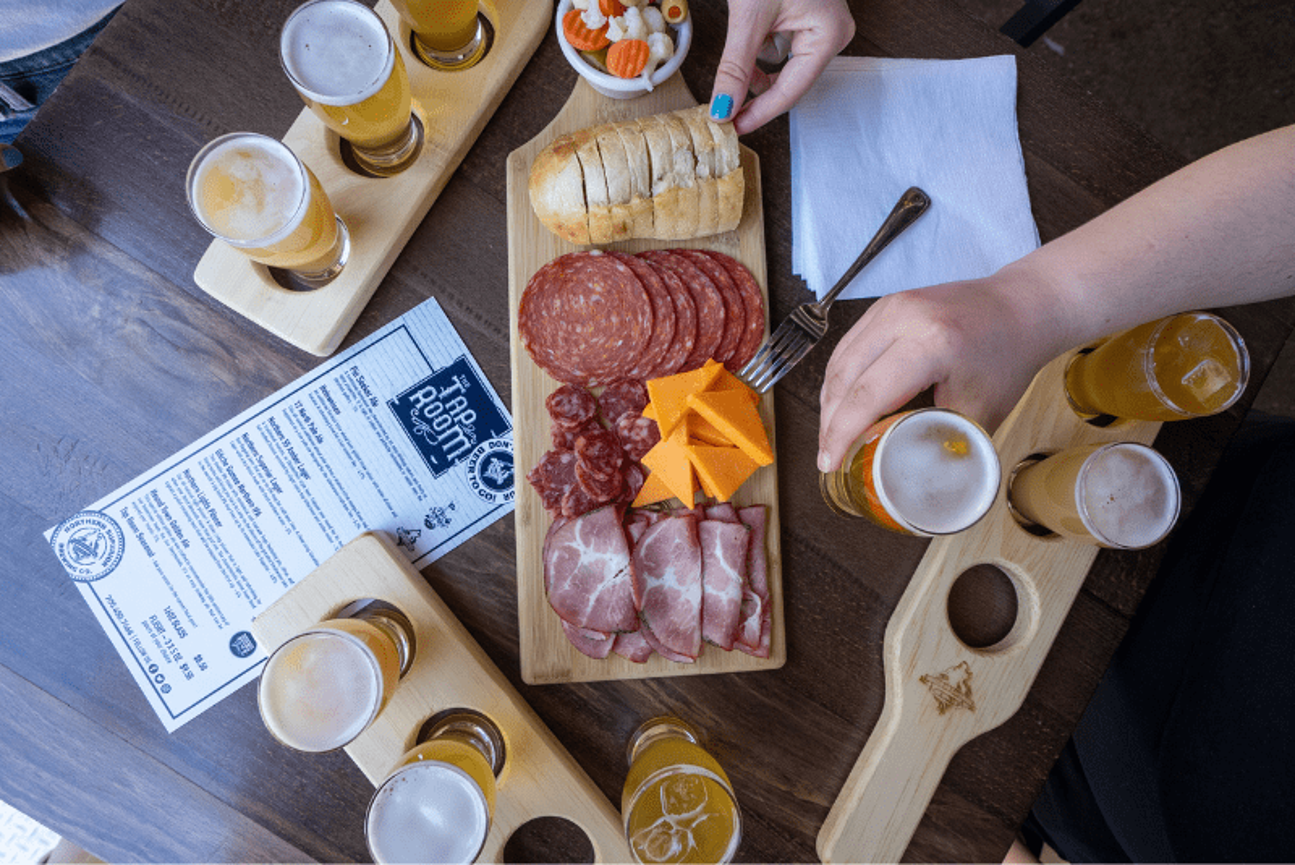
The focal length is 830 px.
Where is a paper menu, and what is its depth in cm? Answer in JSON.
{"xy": [288, 504], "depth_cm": 52.1}
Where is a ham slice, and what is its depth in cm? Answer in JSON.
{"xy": [670, 583], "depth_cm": 51.4}
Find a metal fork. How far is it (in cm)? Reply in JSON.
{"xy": [816, 313], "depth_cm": 52.1}
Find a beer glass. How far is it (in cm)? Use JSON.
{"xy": [1161, 371], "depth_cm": 47.0}
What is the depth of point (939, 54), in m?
0.540
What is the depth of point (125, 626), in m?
0.511
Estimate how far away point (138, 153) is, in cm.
51.7
